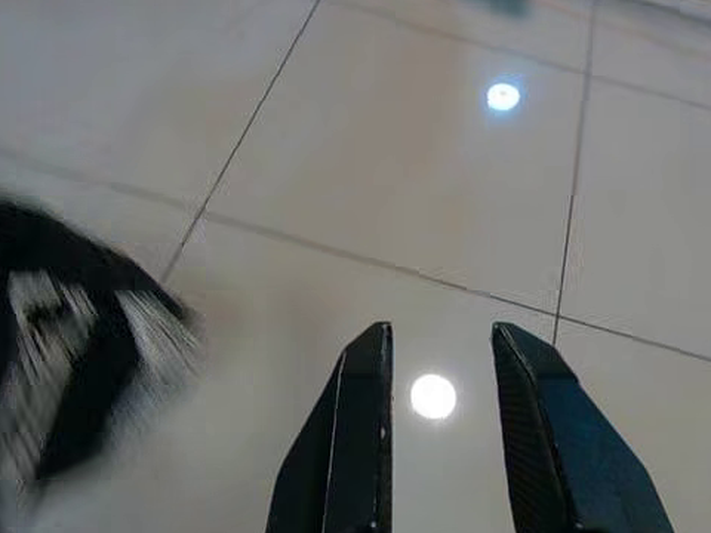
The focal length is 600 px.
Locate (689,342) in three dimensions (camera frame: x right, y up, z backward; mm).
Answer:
(519, -119, -893)

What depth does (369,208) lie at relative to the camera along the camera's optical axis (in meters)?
0.977

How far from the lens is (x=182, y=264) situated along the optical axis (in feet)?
2.968

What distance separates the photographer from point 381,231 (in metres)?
0.956

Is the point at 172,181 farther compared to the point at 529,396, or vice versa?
the point at 172,181

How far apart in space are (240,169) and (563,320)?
573 millimetres

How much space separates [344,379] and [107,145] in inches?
40.22

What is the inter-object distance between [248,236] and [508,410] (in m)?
0.864

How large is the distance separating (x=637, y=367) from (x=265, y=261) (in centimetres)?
58.2

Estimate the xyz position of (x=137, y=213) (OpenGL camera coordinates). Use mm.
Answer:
(-335, 81, -940)

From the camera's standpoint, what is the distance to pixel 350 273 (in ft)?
2.999

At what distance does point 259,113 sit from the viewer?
3.495 ft

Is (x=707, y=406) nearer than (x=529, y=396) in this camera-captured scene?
No

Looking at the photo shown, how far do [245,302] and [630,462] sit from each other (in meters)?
0.831

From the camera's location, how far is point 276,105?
1077 mm

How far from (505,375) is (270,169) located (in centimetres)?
93.6

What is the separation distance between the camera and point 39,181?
0.957m

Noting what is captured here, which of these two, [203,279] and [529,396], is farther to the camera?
[203,279]

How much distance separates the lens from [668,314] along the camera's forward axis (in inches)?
36.05

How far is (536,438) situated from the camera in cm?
7.8

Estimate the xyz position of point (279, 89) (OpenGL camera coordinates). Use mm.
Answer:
(-138, 325, -1100)
